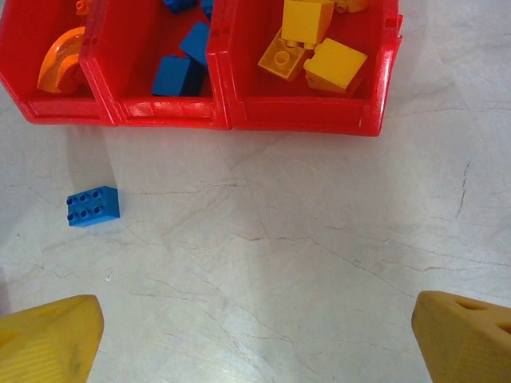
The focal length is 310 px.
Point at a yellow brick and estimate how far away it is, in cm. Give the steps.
Location: (307, 17)
Endpoints: (282, 22), (329, 25)
Size in the image = sqrt((329 - 282)^2 + (25 - 22)^2) = 47 px
True size ≈ 4.0 cm
Distance = focal length * true size / size in the image = 310 * 4.0 / 47 = 26.4 cm
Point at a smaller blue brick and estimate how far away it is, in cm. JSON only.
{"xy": [194, 44], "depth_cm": 29.2}
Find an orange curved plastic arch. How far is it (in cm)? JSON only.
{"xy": [59, 68], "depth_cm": 32.7}
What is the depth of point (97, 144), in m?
0.35
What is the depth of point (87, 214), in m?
0.31
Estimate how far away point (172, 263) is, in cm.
29.8
